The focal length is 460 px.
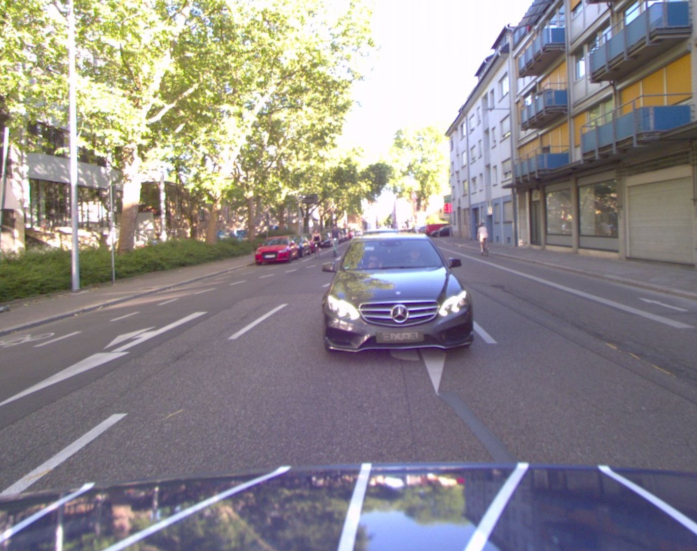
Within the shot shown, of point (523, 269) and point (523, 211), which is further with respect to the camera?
point (523, 211)

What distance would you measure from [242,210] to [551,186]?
49.6m

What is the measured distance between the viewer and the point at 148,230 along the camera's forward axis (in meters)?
49.5

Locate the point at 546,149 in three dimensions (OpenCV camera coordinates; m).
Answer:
(8.79, -5.61, 19.62)

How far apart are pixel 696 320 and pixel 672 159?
7.54 metres

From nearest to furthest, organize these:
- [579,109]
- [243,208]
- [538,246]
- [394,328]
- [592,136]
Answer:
[394,328]
[592,136]
[579,109]
[538,246]
[243,208]

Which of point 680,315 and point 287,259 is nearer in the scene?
point 680,315

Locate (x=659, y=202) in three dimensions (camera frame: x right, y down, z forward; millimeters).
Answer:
(9653, -2267, 13730)

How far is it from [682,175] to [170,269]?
18662 millimetres

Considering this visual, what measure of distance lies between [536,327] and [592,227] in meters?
14.5

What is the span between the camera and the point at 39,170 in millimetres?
29877

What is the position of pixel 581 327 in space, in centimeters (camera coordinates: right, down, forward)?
(385, 82, 755)

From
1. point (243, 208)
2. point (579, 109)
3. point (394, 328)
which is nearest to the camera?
point (394, 328)

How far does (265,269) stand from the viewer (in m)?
21.9

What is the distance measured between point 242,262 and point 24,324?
51.8ft

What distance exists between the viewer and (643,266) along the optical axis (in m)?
14.8

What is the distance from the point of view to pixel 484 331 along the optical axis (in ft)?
24.2

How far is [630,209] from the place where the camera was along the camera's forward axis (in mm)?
15450

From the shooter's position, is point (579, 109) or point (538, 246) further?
point (538, 246)

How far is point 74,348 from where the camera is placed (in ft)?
25.6

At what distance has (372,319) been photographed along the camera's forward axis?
16.9 feet

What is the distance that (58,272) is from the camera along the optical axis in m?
14.0

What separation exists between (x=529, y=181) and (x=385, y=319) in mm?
18895
